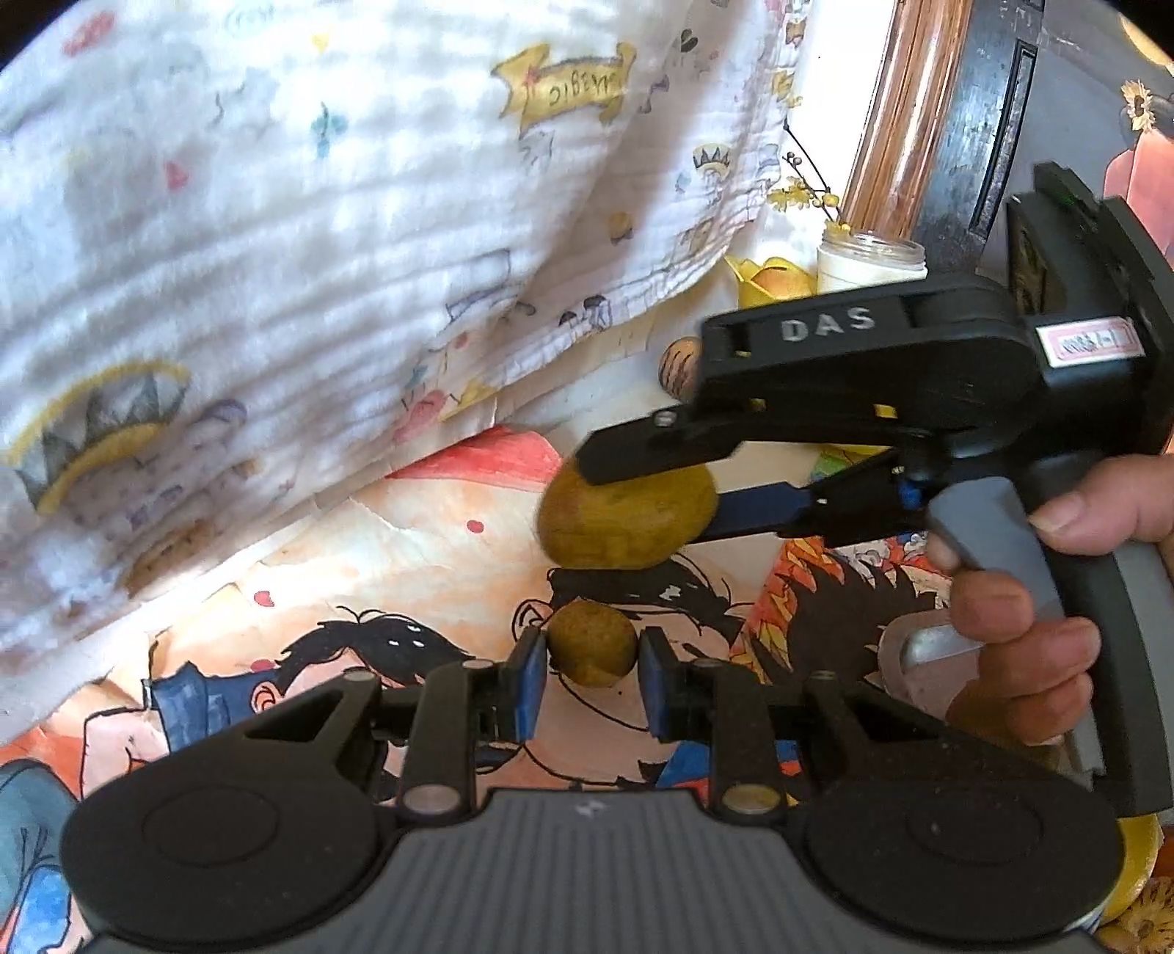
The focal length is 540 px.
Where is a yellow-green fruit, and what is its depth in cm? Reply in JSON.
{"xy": [629, 525], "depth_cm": 18.3}
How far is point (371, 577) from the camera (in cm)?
19.4
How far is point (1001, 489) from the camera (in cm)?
12.1
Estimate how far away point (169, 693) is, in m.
0.13
